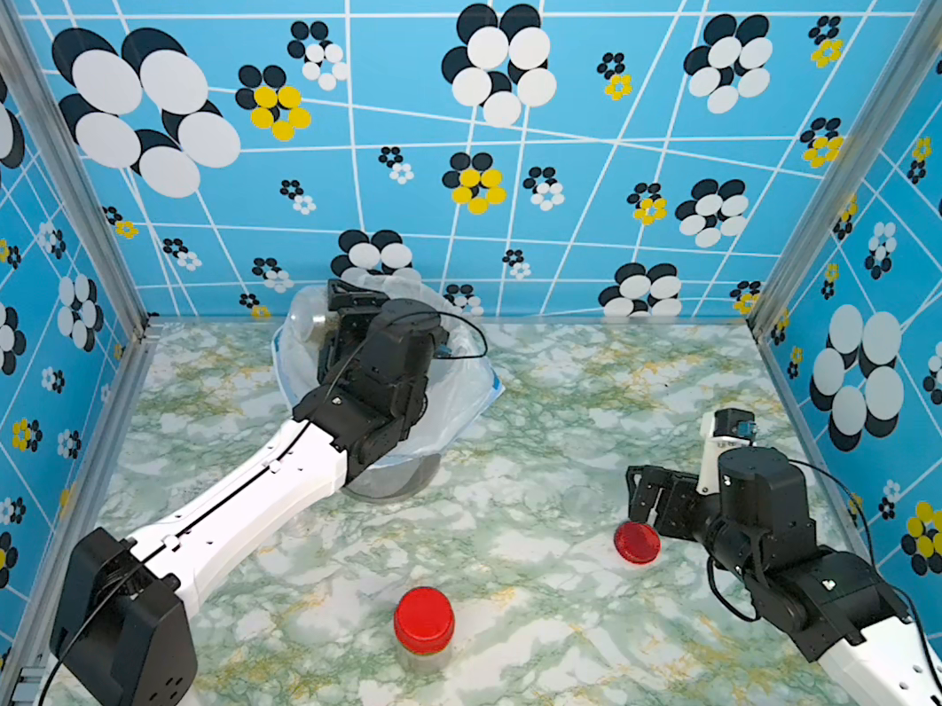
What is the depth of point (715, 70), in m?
0.913
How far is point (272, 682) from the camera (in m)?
0.829
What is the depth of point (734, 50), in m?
0.889
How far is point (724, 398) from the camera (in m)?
1.114
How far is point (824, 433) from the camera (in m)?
1.081
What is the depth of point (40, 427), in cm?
97.1
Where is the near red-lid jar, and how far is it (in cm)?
(424, 619), 75.3 cm
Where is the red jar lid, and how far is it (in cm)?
(639, 544), 92.9 cm
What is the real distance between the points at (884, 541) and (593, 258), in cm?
61.5
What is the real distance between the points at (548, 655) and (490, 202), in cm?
69.2
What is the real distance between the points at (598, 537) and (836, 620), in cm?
46.2
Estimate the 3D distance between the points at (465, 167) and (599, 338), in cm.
41.3
